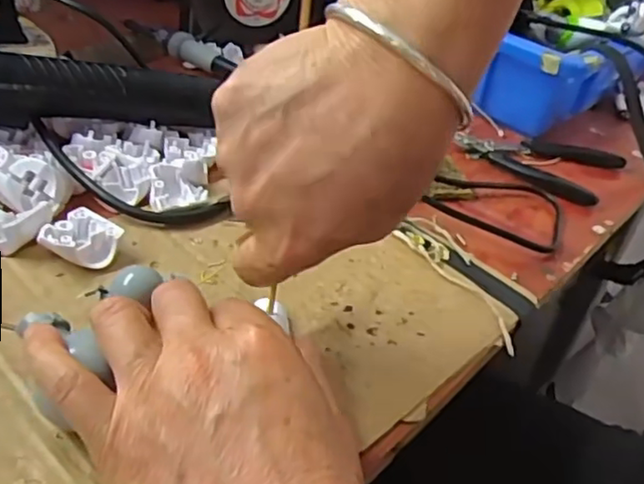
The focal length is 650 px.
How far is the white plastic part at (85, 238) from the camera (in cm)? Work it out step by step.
Edges: (43, 226), (111, 263)
Actual size ≈ 3.9 cm
Size in pixels = √((111 - 43)² + (263 - 226)²) = 77 px
Depth = focal length · actual size / size in pixels = 650 · 3.9 / 77 = 32.9 cm
